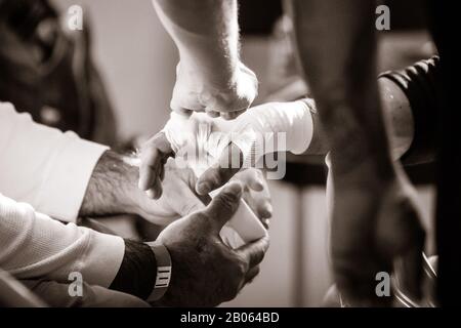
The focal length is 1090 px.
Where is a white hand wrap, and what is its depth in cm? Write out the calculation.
Position in the image: (248, 130)
Endpoints: (165, 134), (312, 126)
Span in pixels = √((312 - 165)² + (134 - 126)²) = 147 px
Actual span ≈ 18.6 cm
Depth = focal length · actual span / span in pixels = 1090 · 18.6 / 147 = 137.9 cm
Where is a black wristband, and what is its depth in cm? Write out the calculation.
Position in the image: (136, 271)
Endpoints: (133, 294), (140, 242)
Span in pixels = √((140 - 133)² + (294 - 242)²) = 52 px
Actual span ≈ 6.7 cm
Depth = focal length · actual span / span in pixels = 1090 · 6.7 / 52 = 140.4 cm
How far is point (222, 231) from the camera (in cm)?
144.0
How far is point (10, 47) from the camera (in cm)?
201.5
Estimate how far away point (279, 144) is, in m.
1.376
